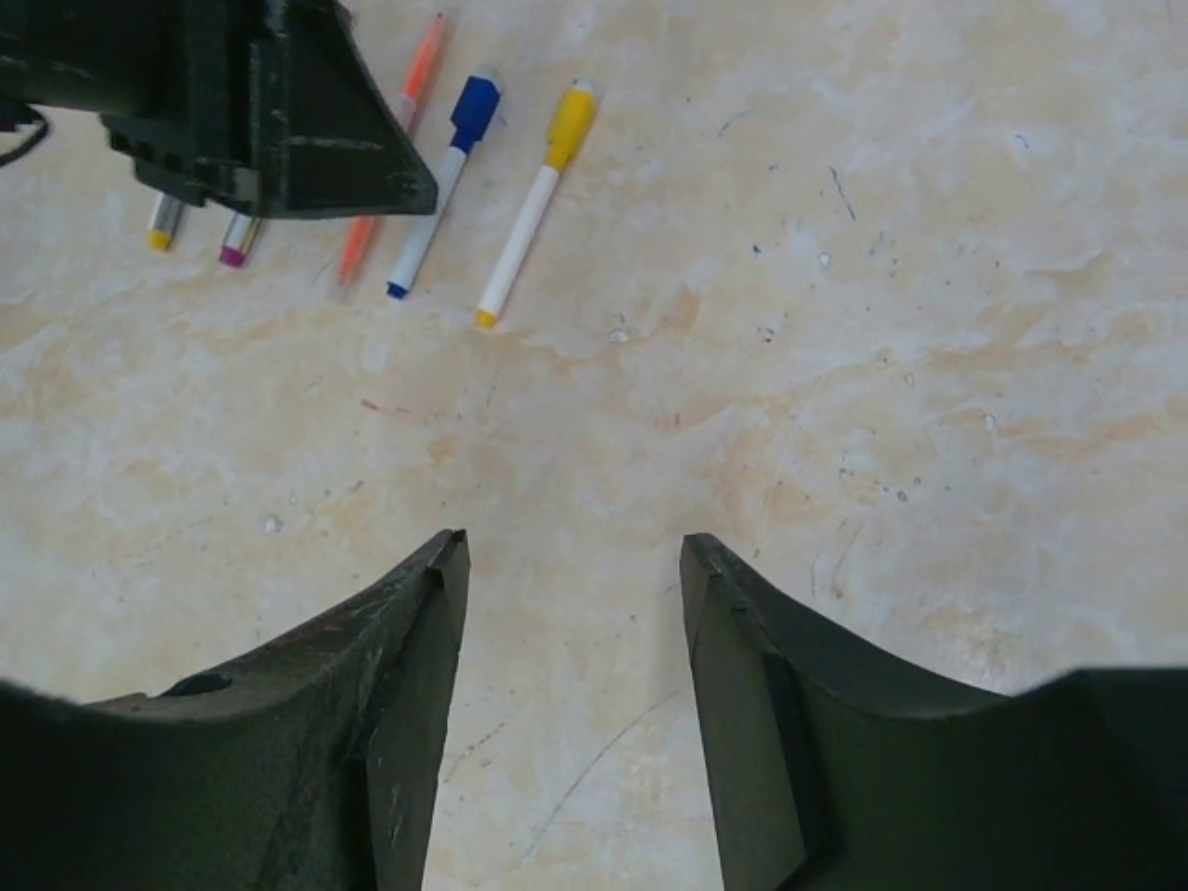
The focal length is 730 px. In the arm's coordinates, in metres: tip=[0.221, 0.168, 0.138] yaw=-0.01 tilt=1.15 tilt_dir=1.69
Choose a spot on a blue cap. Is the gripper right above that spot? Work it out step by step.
Blue cap: pixel (476, 106)
Where the gripper would land: (671, 592)
Offset right in the picture: about -0.077 m
Offset up in the picture: about 0.208 m
Picture right, in the arm's axes = (cos(yaw), sin(yaw)) = (cos(-0.01), sin(-0.01)) = (1.000, -0.010)
Picture up, in the arm's axes = (-sin(yaw), cos(yaw)) = (0.010, 1.000)
Move = offset right * picture right + offset up * picture up = -0.077 * (1.000, -0.010) + 0.208 * (0.010, 1.000) = (-0.075, 0.209) m
Target = tip + move = (0.221, 0.168) + (-0.075, 0.209) = (0.146, 0.377) m
Length of the move = sqrt((-0.075)^2 + 0.209^2) = 0.222 m
Lined up (within 0.02 m)? 0.222 >= 0.02, so no
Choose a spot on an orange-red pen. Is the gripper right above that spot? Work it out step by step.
Orange-red pen: pixel (422, 65)
Where the gripper would land: (671, 592)
Offset right in the picture: about -0.108 m
Offset up in the picture: about 0.241 m
Picture right, in the arm's axes = (cos(yaw), sin(yaw)) = (cos(-0.01), sin(-0.01)) = (1.000, -0.010)
Picture up, in the arm's axes = (-sin(yaw), cos(yaw)) = (0.010, 1.000)
Move = offset right * picture right + offset up * picture up = -0.108 * (1.000, -0.010) + 0.241 * (0.010, 1.000) = (-0.106, 0.242) m
Target = tip + move = (0.221, 0.168) + (-0.106, 0.242) = (0.115, 0.410) m
Length of the move = sqrt((-0.106)^2 + 0.242^2) = 0.264 m
Lined up (within 0.02 m)? 0.264 >= 0.02, so no
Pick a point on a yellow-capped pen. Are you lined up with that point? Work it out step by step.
Yellow-capped pen: pixel (576, 112)
Where the gripper would land: (671, 592)
Offset right in the picture: about -0.032 m
Offset up in the picture: about 0.197 m
Picture right, in the arm's axes = (cos(yaw), sin(yaw)) = (cos(-0.01), sin(-0.01)) = (1.000, -0.010)
Picture up, in the arm's axes = (-sin(yaw), cos(yaw)) = (0.010, 1.000)
Move = offset right * picture right + offset up * picture up = -0.032 * (1.000, -0.010) + 0.197 * (0.010, 1.000) = (-0.030, 0.197) m
Target = tip + move = (0.221, 0.168) + (-0.030, 0.197) = (0.191, 0.365) m
Length of the move = sqrt((-0.030)^2 + 0.197^2) = 0.199 m
Lined up (within 0.02 m)? 0.199 >= 0.02, so no
